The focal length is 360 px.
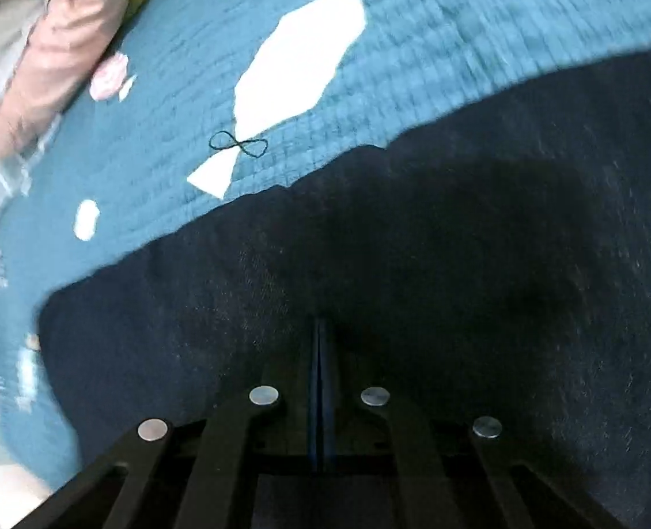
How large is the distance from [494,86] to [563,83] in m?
0.028

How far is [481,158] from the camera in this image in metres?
0.109

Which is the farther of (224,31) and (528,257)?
(224,31)

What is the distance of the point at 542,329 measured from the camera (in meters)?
0.092

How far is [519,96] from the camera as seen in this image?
0.104 metres

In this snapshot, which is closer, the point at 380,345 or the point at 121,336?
the point at 380,345

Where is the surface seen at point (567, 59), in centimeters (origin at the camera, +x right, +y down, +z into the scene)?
(9.3, -7.5, 9.5)

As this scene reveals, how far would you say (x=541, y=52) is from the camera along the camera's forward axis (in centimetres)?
10.0

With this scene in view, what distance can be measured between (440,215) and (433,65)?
0.066 metres

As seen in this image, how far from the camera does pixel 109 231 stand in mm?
245

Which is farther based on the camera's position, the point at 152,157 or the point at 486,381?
the point at 152,157

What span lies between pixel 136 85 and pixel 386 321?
0.304 m

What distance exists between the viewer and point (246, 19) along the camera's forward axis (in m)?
0.191

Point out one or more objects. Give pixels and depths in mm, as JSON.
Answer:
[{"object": "jeans", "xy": [461, 325], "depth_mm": 105}]

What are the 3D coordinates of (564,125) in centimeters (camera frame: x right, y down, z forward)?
(8.2, -4.6, 9.4)

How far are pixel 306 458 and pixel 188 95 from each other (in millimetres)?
230

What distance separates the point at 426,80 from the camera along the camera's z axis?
126 mm

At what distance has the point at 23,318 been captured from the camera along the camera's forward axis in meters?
0.360
